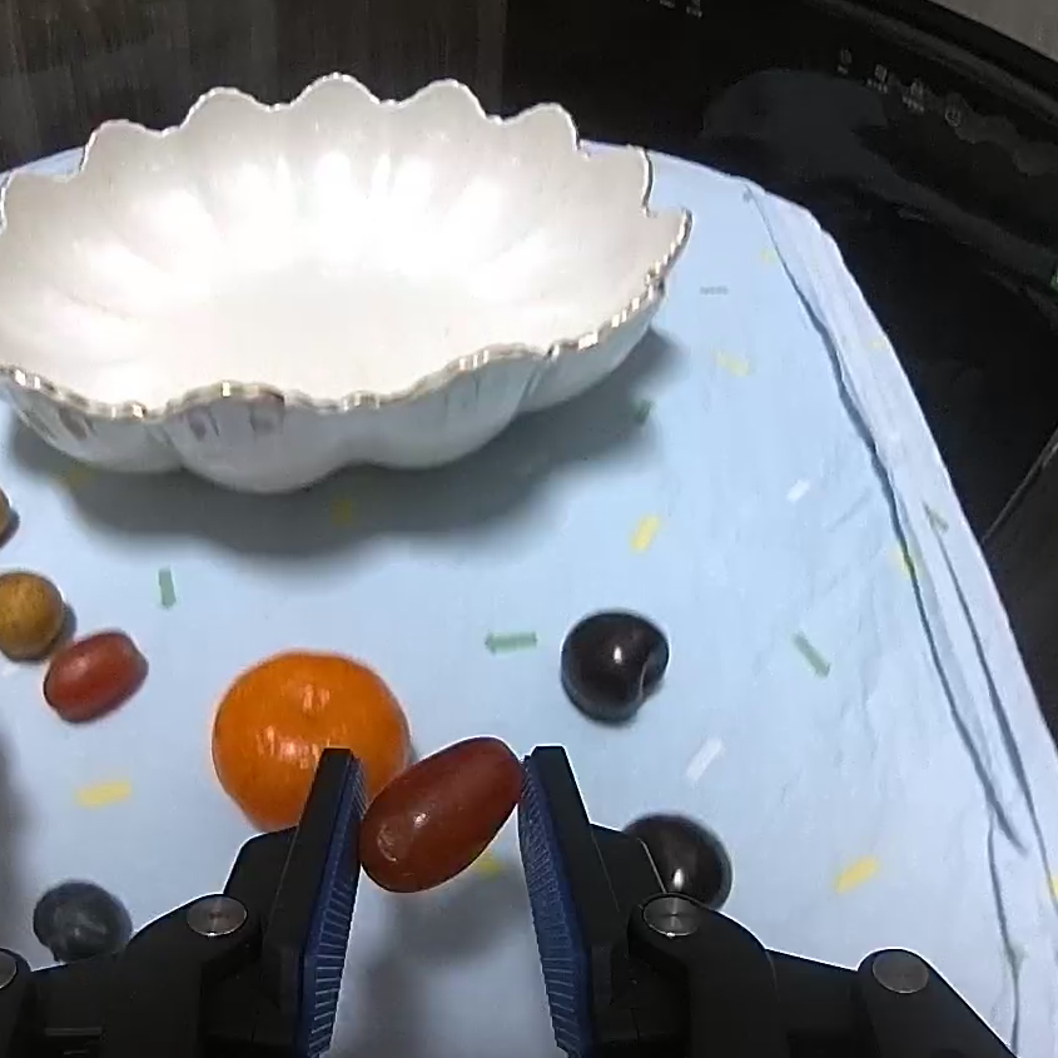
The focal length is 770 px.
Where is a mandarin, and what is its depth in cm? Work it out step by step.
Pixel: (301, 703)
Opposite edges: (214, 764), (396, 701)
Span in pixels = √((396 - 214)² + (764 - 701)²) = 193 px
Real span ≈ 4.3 cm
Distance = focal length × real span / span in pixels = 770 × 4.3 / 193 = 17.2 cm
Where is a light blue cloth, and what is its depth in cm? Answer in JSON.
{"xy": [753, 487], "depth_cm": 25.3}
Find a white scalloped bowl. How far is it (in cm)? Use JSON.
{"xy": [252, 296], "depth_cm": 32.2}
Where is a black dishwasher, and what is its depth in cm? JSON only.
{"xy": [996, 204], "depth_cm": 32.3}
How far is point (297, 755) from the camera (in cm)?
15.6
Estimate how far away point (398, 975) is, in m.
0.154
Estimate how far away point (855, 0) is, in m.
0.328
